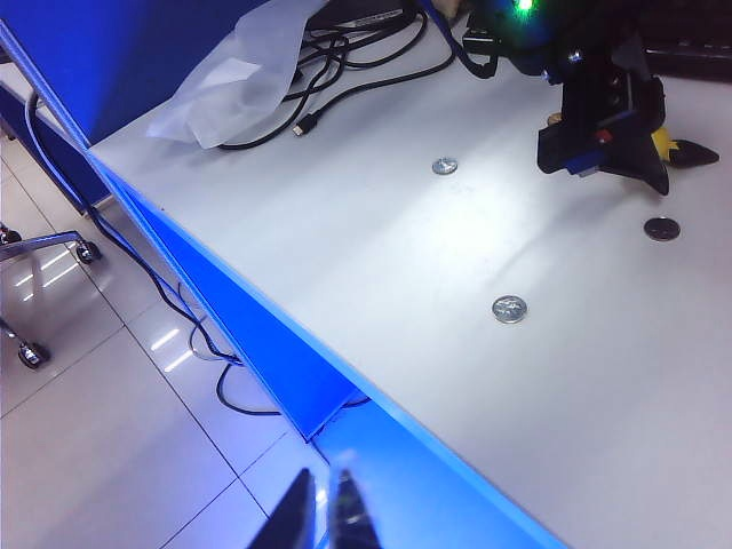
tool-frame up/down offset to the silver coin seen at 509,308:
Down: 8.9 centimetres
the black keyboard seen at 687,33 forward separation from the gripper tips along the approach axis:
35.3 centimetres
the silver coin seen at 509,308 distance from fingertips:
21.7 centimetres
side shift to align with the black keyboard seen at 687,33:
Right: 22.9 centimetres
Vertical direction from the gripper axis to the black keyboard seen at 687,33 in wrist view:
Up
